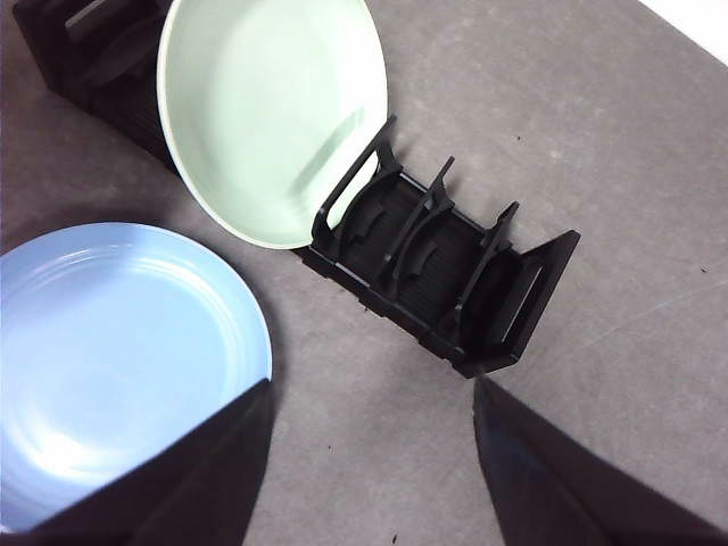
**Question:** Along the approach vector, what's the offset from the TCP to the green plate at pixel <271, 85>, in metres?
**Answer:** 0.284 m

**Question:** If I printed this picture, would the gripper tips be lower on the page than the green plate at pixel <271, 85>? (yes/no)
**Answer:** Yes

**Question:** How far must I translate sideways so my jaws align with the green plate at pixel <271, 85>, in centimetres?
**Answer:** Left by 7.3 cm

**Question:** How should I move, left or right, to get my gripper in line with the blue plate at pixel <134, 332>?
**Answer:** Left

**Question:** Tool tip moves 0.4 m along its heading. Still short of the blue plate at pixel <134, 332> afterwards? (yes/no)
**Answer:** No

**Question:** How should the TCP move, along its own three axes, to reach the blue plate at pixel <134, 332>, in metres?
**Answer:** Left by 0.163 m / down by 0.094 m / forward by 0.209 m

